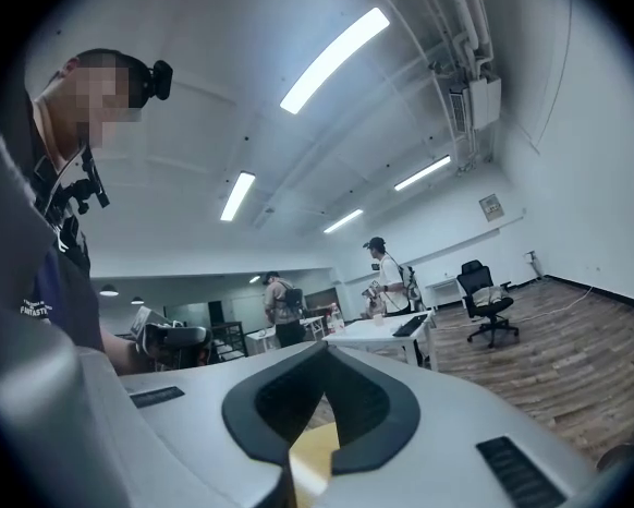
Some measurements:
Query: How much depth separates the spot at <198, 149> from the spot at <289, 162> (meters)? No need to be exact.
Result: 0.8 m
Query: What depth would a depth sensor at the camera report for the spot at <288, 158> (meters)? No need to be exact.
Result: 3.1 m
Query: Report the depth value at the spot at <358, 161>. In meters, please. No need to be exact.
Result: 3.3 m
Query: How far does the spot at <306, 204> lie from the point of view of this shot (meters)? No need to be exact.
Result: 4.5 m
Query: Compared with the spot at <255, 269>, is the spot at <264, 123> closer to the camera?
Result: yep
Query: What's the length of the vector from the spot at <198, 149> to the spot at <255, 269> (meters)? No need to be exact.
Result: 3.2 m
